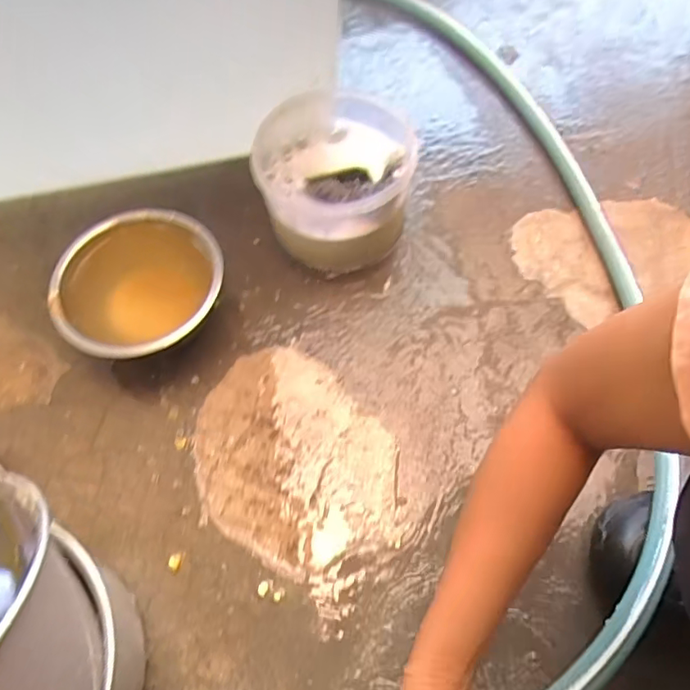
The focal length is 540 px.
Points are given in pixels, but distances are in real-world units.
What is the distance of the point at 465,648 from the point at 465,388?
268 millimetres

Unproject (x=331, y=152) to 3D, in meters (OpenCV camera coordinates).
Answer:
(-0.016, -0.224, 0.626)

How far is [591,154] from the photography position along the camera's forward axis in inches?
27.76

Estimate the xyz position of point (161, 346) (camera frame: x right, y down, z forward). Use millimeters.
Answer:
(-178, 1, 523)

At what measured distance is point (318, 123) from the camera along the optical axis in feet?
2.015

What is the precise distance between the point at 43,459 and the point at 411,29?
2.463 ft

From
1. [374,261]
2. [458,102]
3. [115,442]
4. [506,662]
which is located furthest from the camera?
[458,102]

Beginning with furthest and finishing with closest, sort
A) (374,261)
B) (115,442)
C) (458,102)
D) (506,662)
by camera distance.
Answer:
(458,102) > (374,261) > (115,442) > (506,662)

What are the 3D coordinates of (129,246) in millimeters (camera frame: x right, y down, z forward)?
(-232, -107, 582)

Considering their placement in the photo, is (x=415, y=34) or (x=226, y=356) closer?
(x=226, y=356)

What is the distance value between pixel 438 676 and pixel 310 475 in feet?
0.739

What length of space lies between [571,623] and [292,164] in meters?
0.536

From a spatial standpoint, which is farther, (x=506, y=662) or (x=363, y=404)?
(x=363, y=404)

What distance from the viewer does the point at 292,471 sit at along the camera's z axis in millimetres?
541

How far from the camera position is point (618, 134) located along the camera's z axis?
0.741 m

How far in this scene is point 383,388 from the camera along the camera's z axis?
575mm

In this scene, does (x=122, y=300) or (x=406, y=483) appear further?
(x=122, y=300)

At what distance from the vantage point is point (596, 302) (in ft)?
2.039

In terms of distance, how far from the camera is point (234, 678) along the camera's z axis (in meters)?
0.464

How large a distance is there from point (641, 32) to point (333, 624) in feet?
3.066

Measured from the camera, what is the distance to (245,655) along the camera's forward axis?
472 millimetres

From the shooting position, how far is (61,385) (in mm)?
582

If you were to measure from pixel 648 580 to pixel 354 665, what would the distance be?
250mm
